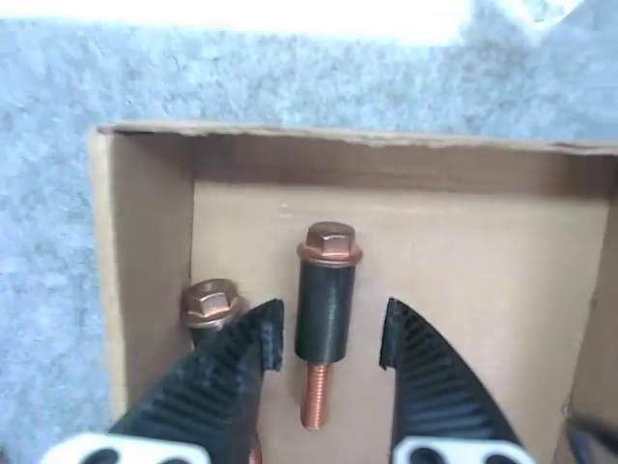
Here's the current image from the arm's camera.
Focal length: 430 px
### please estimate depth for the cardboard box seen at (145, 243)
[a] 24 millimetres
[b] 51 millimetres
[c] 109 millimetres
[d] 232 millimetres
[c] 109 millimetres

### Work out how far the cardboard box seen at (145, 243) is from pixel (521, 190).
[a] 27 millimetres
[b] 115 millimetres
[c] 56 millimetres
[b] 115 millimetres

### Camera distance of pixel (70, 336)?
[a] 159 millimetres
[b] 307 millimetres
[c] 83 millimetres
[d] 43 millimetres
[a] 159 millimetres

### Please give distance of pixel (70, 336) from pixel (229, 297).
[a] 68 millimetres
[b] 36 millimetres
[a] 68 millimetres

